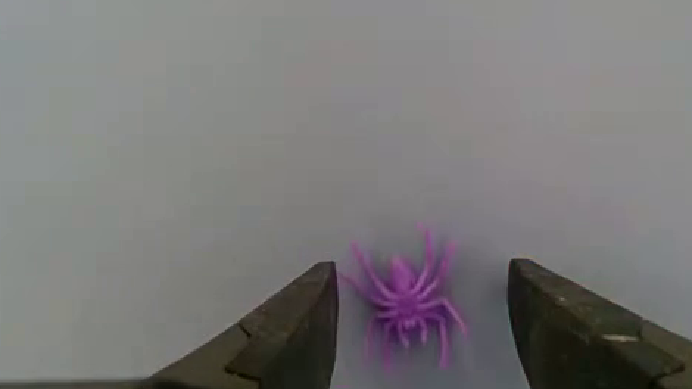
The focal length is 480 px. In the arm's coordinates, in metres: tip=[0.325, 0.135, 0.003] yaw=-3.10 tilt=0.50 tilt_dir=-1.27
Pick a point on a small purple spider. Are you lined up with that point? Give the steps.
Small purple spider: pixel (412, 305)
Spot straight below the gripper: (423, 290)
Offset right in the picture ≈ -0.003 m
Offset up in the picture ≈ -0.003 m
Picture right, in the arm's axes = (cos(yaw), sin(yaw)) = (cos(-3.10), sin(-3.10)) = (-0.999, -0.042)
Picture up, in the arm's axes = (-sin(yaw), cos(yaw)) = (0.042, -0.999)
Move = offset right · picture right + offset up · picture up = -0.003 · (-0.999, -0.042) + (-0.003) · (0.042, -0.999) = (0.003, 0.003) m
Goal = tip + move = (0.325, 0.135) + (0.003, 0.003) = (0.328, 0.138) m
Length of the move = √(0.003² + 0.003²) = 0.004 m
Lined up (within 0.02 m)? 0.004 < 0.02, so yes
